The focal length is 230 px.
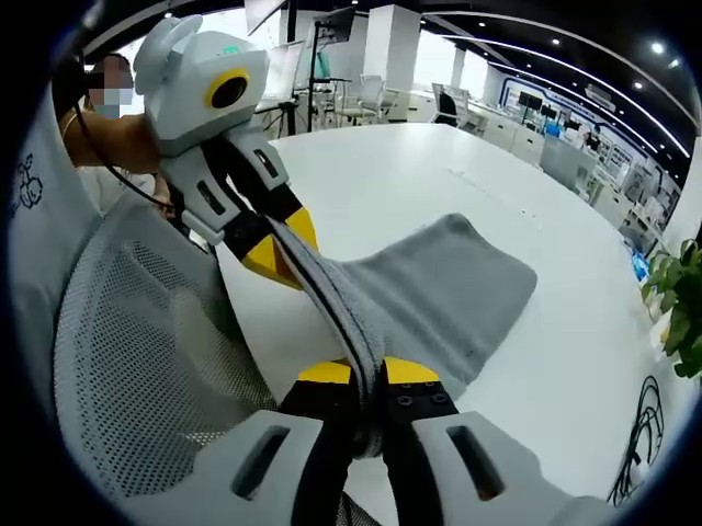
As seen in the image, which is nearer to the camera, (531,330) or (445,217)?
(531,330)

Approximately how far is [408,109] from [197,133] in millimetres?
4574

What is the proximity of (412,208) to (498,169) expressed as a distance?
483mm

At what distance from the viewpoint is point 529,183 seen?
604 mm

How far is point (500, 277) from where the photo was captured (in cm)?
28.3

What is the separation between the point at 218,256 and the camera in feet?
0.945

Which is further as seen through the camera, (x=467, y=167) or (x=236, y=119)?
(x=467, y=167)

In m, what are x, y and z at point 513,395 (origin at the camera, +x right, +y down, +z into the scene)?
(0.163, 0.152, 0.176)

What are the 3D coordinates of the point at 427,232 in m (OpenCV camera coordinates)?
(0.095, -0.033, 0.334)

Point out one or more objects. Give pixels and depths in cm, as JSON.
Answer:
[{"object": "table", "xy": [416, 175], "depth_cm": 50.6}]

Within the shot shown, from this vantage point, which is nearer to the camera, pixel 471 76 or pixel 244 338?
pixel 244 338

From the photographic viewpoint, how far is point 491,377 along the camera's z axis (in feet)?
0.637

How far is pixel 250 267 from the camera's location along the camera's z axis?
0.131 meters

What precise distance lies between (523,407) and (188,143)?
1.217 ft

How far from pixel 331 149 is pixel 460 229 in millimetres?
434

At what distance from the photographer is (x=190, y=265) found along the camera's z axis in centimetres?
23.0

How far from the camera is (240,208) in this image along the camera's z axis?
0.423 feet

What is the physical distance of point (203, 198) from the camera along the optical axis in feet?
0.367
